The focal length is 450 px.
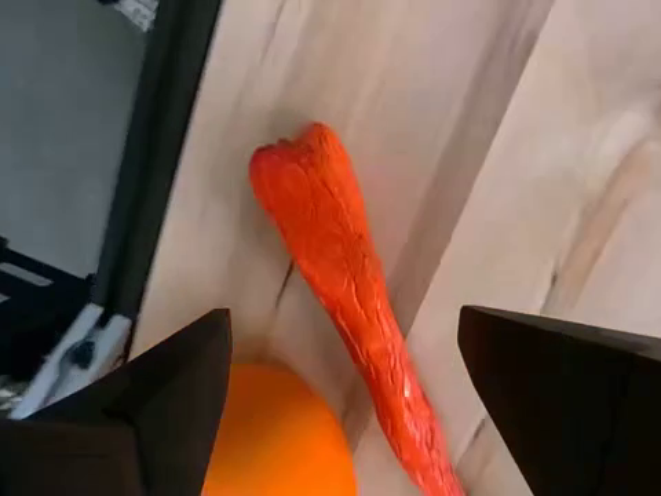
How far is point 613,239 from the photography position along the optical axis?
0.455 feet

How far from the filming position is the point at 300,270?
14.4 centimetres

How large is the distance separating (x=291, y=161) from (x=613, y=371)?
0.314 ft

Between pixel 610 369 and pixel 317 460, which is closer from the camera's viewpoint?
pixel 610 369

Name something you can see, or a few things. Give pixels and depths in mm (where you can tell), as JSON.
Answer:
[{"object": "red chili", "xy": [339, 276], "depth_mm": 141}, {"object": "orange", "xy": [270, 433], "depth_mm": 133}, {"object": "black frame rail", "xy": [153, 181]}]

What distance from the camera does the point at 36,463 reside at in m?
0.038

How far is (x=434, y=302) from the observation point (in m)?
0.150

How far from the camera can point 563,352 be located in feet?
0.240

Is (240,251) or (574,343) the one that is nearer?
(574,343)

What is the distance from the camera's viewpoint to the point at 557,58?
13.0 cm

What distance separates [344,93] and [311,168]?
2.7 cm

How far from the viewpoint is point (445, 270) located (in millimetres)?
147

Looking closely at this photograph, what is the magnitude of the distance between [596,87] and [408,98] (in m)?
0.053

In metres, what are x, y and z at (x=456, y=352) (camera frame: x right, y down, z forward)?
(0.042, 0.035, 0.152)

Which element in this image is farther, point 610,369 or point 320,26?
point 320,26

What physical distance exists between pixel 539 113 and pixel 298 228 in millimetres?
79

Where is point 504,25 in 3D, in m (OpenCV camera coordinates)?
(0.050, -0.064, 0.130)

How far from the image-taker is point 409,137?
5.48 inches
